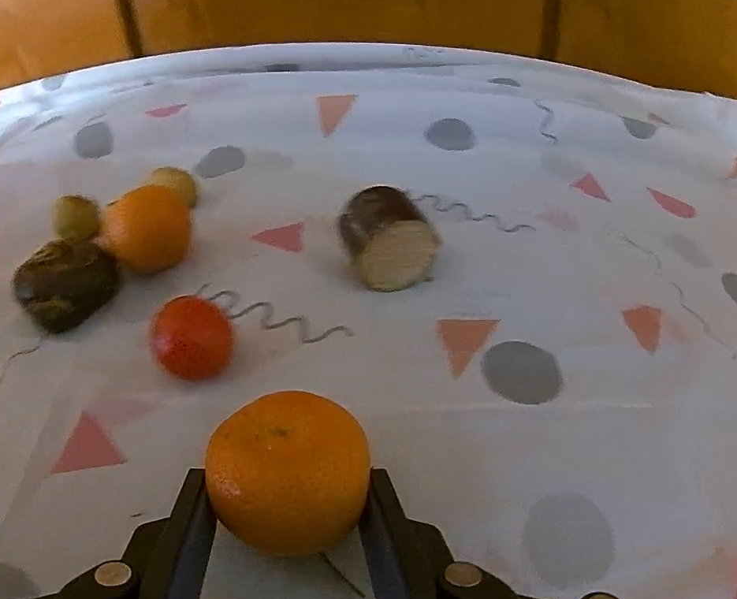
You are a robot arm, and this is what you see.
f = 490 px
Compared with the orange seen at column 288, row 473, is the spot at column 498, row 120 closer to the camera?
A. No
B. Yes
A
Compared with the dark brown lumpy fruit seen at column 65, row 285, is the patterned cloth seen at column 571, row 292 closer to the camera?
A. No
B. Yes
A
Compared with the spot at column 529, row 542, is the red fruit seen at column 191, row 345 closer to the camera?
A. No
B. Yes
A
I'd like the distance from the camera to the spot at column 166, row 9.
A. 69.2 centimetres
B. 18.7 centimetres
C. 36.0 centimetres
C
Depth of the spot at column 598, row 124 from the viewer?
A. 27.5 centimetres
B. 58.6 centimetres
A
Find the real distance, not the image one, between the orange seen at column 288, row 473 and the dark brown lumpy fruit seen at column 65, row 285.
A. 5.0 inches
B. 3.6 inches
A
